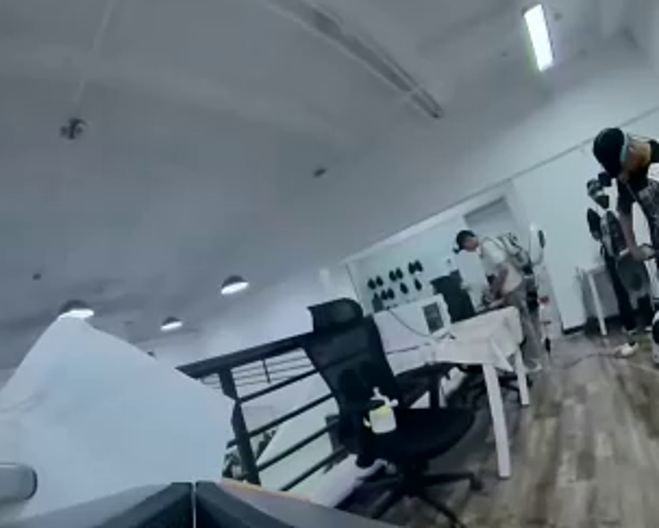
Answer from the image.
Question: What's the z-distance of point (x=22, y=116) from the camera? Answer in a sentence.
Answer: The depth at point (x=22, y=116) is 1.84 m.

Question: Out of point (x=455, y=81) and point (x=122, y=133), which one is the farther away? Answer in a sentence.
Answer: Depth comparison of point (x=455, y=81) and point (x=122, y=133): the farther is point (x=455, y=81).

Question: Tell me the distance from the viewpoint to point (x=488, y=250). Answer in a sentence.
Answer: From the lens, point (x=488, y=250) is about 3.48 m away.

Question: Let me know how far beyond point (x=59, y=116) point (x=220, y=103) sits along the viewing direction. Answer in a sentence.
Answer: From the camera, point (x=220, y=103) is more distant than point (x=59, y=116) by 1.04 m.

